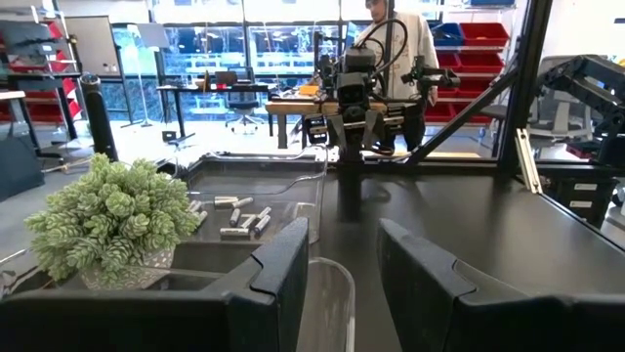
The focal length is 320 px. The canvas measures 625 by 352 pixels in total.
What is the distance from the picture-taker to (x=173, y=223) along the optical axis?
0.33 metres

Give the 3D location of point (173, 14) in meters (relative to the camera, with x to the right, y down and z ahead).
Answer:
(-1.383, -1.610, 3.053)

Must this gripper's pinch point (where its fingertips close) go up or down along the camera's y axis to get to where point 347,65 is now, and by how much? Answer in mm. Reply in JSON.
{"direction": "up", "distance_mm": 230}

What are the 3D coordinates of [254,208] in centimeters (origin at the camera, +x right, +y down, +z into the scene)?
(-10.3, 4.9, 53.6)

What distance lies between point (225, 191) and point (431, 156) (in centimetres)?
48.1

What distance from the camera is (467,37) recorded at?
8.675ft

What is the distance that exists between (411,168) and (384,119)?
172 mm

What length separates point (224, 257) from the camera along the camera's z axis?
1.346 feet

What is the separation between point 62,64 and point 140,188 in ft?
12.37

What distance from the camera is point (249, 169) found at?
737 millimetres

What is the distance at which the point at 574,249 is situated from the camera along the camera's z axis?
39.5 cm

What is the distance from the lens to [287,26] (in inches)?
117.91

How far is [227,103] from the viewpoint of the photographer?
3073 mm

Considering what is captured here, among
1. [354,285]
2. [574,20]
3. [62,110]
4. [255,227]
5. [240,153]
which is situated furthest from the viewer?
[62,110]

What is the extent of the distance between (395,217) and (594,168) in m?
0.51

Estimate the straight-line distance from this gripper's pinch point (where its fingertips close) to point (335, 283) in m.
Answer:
0.27

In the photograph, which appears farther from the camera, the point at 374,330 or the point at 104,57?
the point at 104,57

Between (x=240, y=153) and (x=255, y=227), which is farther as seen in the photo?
(x=240, y=153)

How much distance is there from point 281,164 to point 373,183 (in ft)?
0.76

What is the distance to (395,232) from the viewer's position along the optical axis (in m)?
0.09

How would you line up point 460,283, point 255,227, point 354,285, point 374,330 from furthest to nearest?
point 255,227, point 354,285, point 374,330, point 460,283

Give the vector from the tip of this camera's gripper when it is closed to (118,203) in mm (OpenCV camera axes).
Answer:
(-197, 4, 189)

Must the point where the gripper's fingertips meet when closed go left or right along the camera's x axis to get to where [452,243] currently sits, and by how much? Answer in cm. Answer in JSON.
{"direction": "right", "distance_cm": 17.3}

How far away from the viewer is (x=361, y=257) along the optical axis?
0.40 metres

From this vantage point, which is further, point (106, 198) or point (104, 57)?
point (104, 57)

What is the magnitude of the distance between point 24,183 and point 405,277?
3643mm

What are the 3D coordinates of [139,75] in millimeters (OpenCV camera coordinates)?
(-1812, -1067, 3227)
